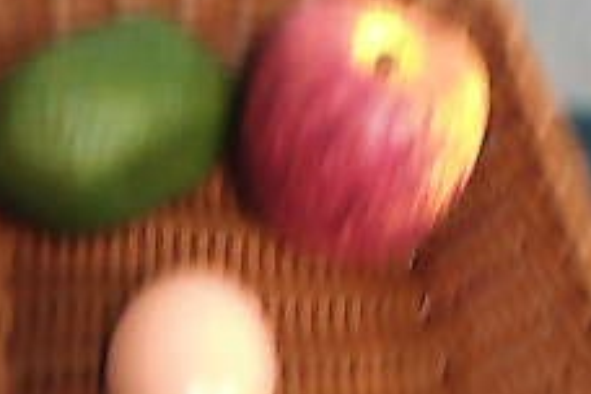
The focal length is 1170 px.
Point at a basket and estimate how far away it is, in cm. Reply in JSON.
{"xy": [504, 356], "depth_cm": 34.3}
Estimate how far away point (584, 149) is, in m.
0.443
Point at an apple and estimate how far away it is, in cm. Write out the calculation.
Location: (364, 117)
Endpoints: (324, 252), (398, 3)
Span in the image = √((398 - 324)² + (252 - 3)²) = 260 px
True span ≈ 7.6 cm
Depth = focal length × true span / span in the image = 1170 × 7.6 / 260 = 34.2 cm
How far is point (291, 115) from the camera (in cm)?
32.2
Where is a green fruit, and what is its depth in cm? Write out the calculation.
Location: (104, 125)
Endpoints: (62, 39), (147, 208)
Span in the image = √((147 - 62)² + (208 - 39)²) = 189 px
True span ≈ 5.0 cm
Depth = focal length × true span / span in the image = 1170 × 5.0 / 189 = 31.0 cm
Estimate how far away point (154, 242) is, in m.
0.354
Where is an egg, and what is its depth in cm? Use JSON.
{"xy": [193, 346], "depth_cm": 29.5}
